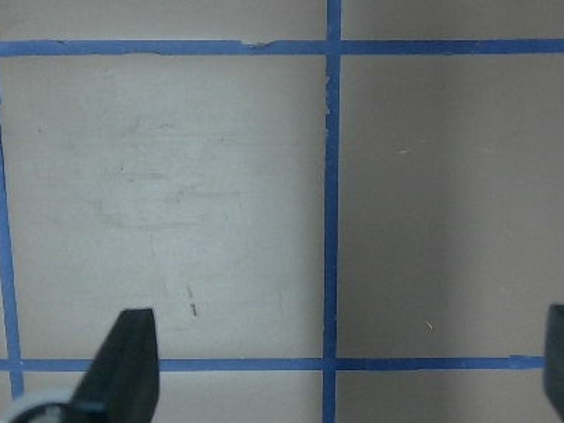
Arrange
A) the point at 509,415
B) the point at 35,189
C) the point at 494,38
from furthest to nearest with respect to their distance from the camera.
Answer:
the point at 509,415
the point at 35,189
the point at 494,38

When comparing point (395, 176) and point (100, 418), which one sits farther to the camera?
point (395, 176)

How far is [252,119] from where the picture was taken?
45.5cm

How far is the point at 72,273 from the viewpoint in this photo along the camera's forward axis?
1.600 ft

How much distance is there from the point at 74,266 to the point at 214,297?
10.5 centimetres

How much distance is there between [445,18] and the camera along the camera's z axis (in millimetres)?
433

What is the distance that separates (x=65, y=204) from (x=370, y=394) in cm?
26.9

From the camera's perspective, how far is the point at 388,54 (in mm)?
440

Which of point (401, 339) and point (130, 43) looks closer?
point (130, 43)

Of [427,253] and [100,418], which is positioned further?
[427,253]

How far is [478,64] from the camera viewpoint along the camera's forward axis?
0.441 meters

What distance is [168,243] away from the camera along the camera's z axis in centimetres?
48.0

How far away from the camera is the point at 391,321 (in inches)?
19.33

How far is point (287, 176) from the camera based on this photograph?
0.465m

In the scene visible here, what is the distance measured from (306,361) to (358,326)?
0.048m

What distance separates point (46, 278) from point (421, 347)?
28.5cm

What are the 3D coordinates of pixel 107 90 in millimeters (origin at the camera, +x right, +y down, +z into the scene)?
(-122, -84, 452)

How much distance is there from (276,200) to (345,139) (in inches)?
2.62

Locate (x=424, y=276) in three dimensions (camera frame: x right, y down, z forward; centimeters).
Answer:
(10.6, 4.8, 48.1)

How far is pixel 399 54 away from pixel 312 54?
0.060m

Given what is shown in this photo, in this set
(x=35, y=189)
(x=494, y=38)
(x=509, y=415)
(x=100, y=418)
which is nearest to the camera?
(x=100, y=418)

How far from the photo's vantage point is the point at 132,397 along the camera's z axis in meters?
0.128

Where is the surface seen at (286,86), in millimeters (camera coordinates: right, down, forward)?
(3, -87, 448)
